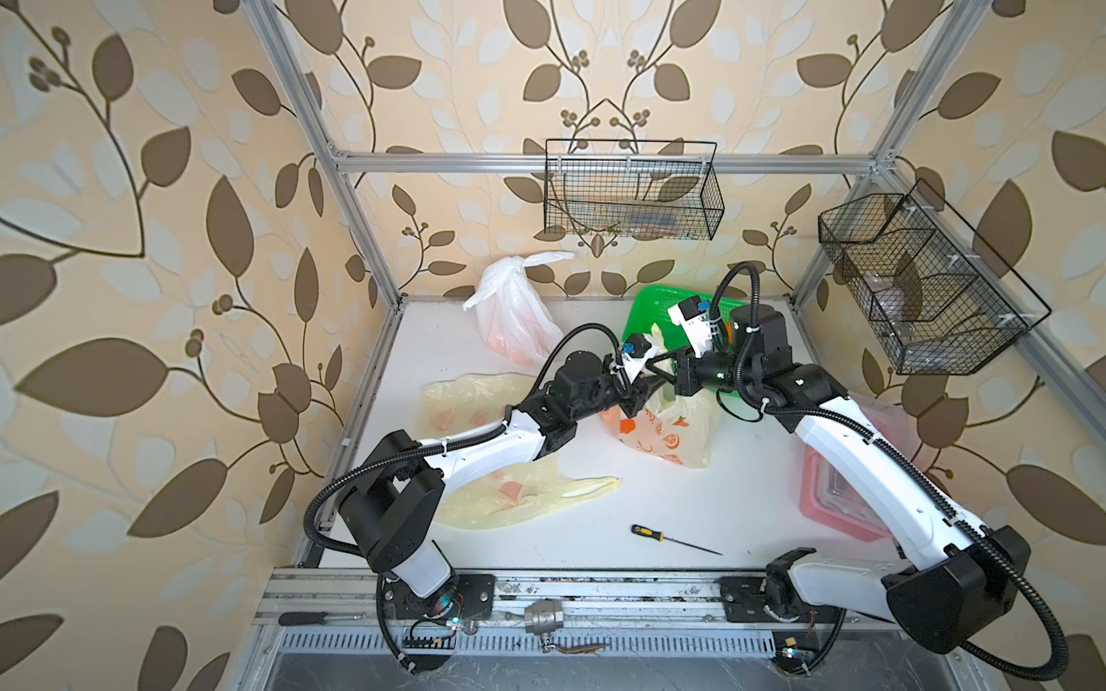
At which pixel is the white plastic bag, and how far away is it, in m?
(518, 325), 1.002 m
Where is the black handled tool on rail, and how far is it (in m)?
(312, 618), 0.730 m
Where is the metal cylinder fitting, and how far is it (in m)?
(544, 617), 0.700 m
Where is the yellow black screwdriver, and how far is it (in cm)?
(645, 531), 82.0 cm
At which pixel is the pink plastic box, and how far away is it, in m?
(824, 499), 0.786 m
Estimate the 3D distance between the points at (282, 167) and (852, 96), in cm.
111.9
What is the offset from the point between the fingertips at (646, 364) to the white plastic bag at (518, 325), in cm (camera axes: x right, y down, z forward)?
-25.4, -7.8, 27.0
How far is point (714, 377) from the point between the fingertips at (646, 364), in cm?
13.2
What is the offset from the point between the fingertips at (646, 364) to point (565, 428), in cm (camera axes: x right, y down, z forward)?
-13.7, 9.0, -10.2
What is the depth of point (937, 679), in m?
0.690
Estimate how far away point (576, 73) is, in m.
0.814
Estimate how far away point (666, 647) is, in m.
0.711
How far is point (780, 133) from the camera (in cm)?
89.4
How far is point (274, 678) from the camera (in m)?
0.693
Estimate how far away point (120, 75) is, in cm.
53.0
